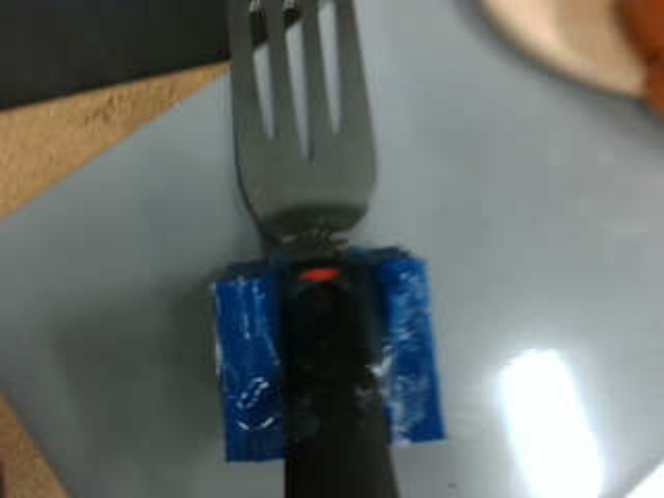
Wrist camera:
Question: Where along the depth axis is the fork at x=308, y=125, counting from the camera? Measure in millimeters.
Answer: Maybe 198 mm.

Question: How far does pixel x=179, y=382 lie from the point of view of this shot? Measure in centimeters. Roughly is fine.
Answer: I'd say 18 cm.

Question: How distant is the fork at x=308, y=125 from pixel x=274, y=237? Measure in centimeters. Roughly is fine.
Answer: Around 4 cm.

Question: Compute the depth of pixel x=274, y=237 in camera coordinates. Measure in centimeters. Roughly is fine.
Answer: Around 18 cm.

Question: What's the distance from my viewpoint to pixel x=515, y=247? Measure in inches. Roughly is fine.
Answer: Roughly 8 in.

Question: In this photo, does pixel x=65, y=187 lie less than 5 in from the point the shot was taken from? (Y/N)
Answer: N

